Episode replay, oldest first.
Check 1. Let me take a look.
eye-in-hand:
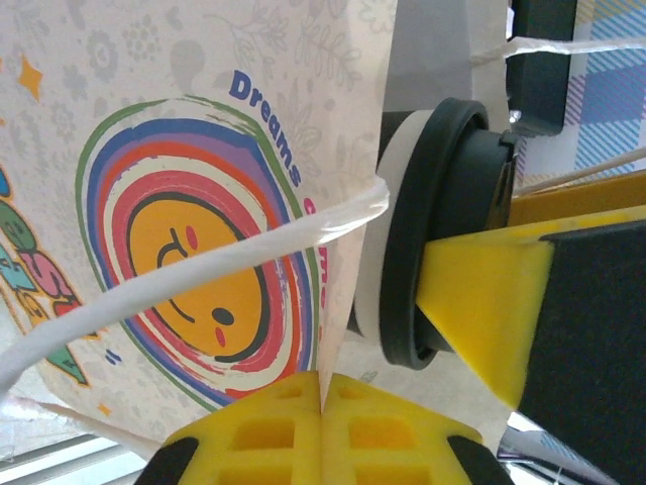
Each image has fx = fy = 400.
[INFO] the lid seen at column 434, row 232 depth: 10.0 cm
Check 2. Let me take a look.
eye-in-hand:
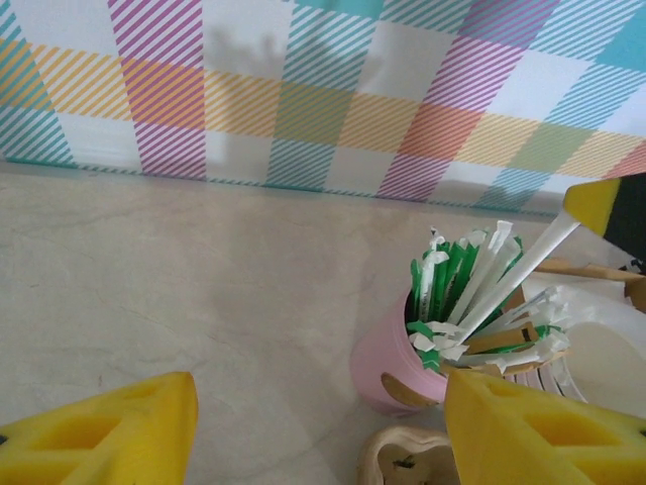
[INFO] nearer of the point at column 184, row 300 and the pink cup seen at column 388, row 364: the pink cup seen at column 388, row 364
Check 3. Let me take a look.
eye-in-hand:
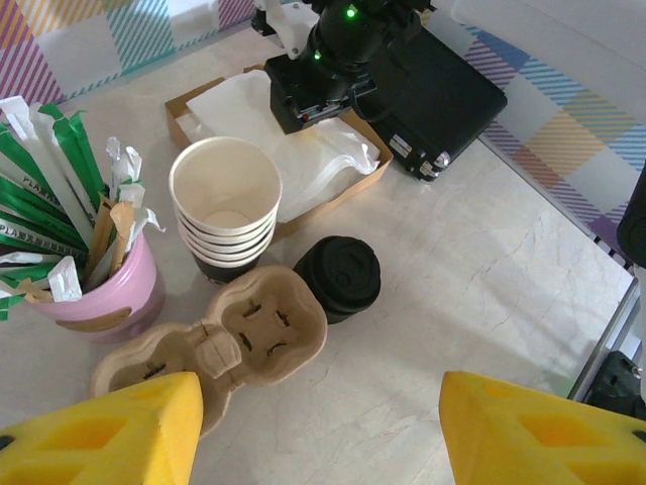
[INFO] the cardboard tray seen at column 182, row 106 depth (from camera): 49.4 cm
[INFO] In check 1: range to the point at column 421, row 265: 10.1 cm
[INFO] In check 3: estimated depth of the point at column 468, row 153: 62.9 cm
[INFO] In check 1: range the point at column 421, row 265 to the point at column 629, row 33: 81.4 cm
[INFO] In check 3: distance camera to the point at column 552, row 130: 63.6 cm
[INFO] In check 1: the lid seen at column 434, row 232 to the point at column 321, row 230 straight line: 4.1 cm
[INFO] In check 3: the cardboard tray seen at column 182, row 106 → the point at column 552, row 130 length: 56.8 cm
